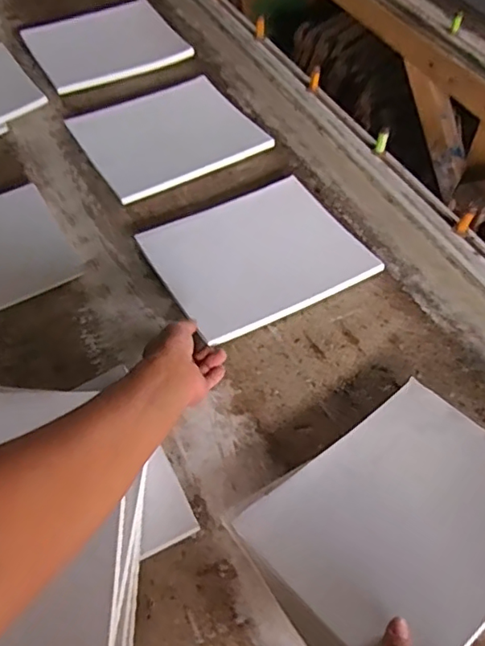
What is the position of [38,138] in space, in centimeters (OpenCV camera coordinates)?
(-34.2, -30.8, 89.9)

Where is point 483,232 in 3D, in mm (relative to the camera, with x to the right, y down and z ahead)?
(569, -213, 1306)

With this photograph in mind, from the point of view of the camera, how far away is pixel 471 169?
121.4cm

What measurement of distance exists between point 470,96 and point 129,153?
2.333 ft

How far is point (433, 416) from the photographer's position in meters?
0.59

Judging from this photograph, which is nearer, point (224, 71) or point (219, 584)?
point (219, 584)

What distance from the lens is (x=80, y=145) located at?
89.5cm

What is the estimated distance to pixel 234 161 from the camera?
0.88 m

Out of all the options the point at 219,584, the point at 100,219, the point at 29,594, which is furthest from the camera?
the point at 100,219

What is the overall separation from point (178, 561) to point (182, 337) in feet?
0.76

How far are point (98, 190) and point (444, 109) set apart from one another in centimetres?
79.9

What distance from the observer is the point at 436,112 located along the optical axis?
122.3 centimetres

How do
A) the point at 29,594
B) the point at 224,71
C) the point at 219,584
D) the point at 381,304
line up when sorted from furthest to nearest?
the point at 224,71, the point at 381,304, the point at 219,584, the point at 29,594

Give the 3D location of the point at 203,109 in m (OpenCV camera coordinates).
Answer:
(-0.065, -0.357, 0.911)

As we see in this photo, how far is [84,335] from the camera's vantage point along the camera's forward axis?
697mm

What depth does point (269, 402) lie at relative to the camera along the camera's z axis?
0.65 metres

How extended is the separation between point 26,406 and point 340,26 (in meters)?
1.56

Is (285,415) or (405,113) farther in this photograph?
(405,113)

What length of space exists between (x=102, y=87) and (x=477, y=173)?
80.1 centimetres

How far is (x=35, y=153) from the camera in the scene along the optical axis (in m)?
0.88

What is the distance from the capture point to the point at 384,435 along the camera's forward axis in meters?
0.59

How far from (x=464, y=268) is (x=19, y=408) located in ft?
1.98

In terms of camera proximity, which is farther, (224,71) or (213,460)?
(224,71)
